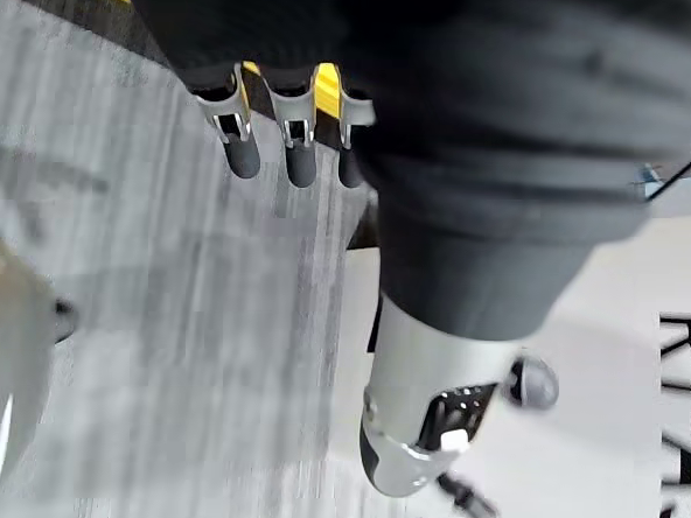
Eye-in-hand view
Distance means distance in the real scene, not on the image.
The distance of the spot at pixel (404, 488) from the spot at pixel (172, 37) is about 11.4 cm.
The range from the camera to the spot at pixel (423, 427) is 7.5 cm.
Of the spot at pixel (395, 326) and the spot at pixel (404, 488), the one farther from the camera is the spot at pixel (404, 488).
The spot at pixel (430, 289) appears at a camera distance of 6.2 cm.
Between the spot at pixel (4, 317) and the spot at pixel (430, 289), the distance is 15.6 cm.
From the camera's viewpoint, the closer of the spot at pixel (442, 308) and the spot at pixel (4, 317) is the spot at pixel (442, 308).
The depth at the spot at pixel (172, 37) is 6.6 cm.
